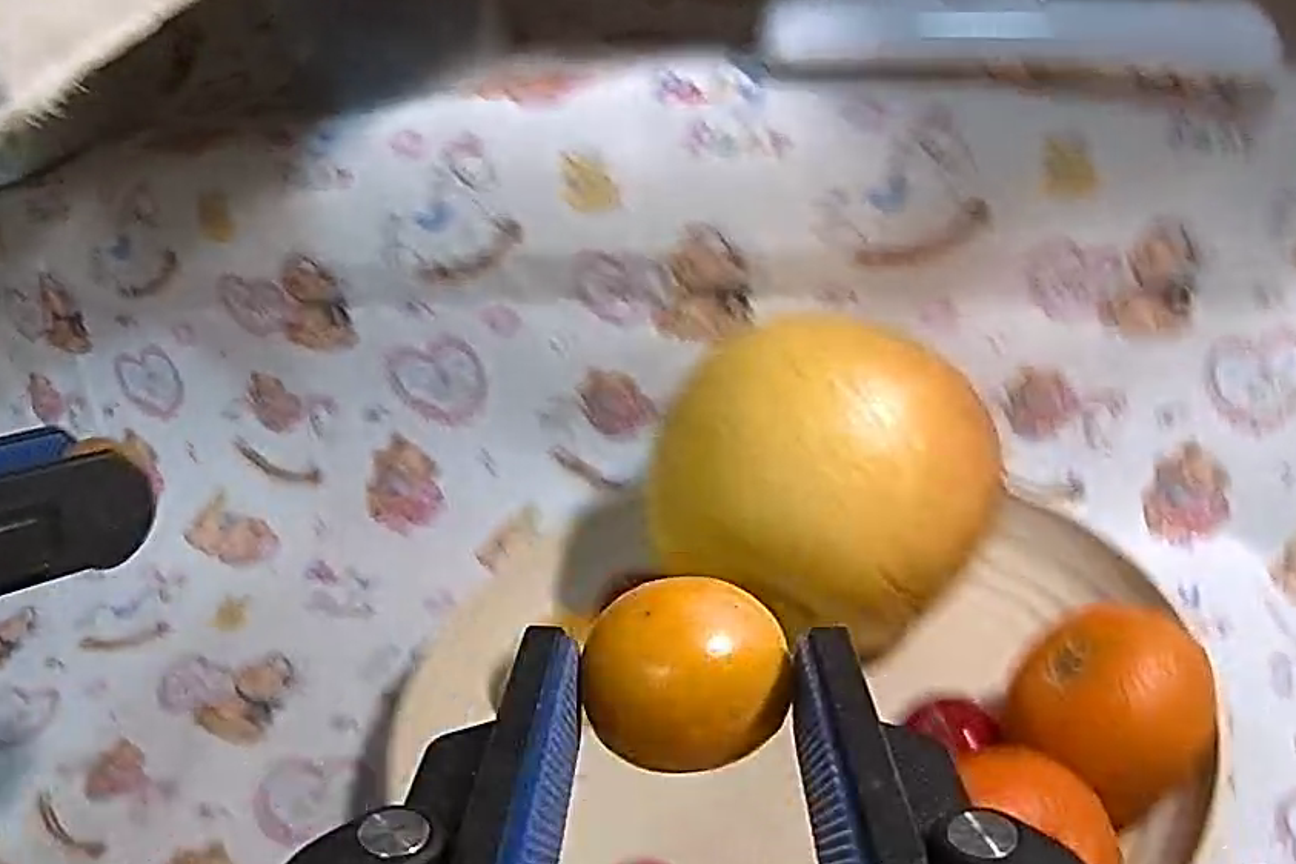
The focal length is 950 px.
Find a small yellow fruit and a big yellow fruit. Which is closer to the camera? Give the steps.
Small yellow fruit: at (681, 660), depth: about 11.7 cm
Big yellow fruit: at (826, 465), depth: about 20.6 cm
Comparison: 11.7 < 20.6
Closer: small yellow fruit
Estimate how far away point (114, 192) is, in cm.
29.3
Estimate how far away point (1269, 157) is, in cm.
22.2
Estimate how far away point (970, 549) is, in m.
0.220
